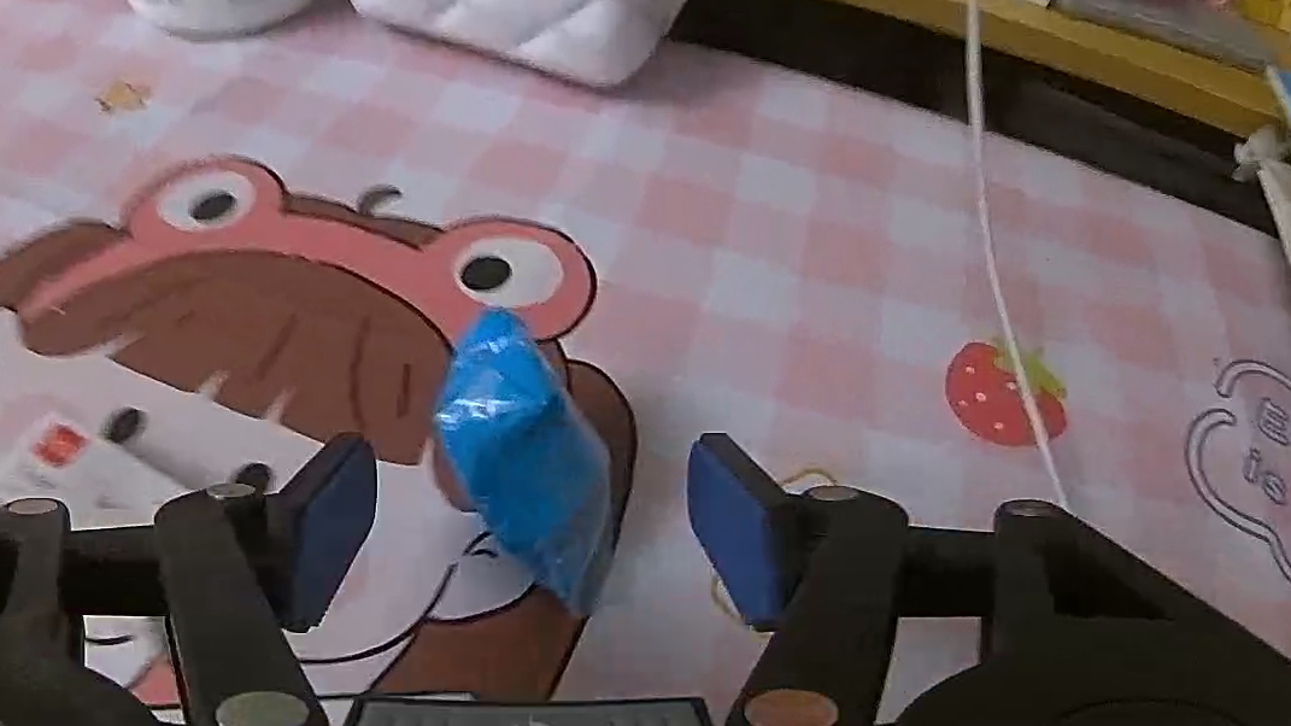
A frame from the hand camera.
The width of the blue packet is 2.7 cm.
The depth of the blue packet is 16.2 cm.
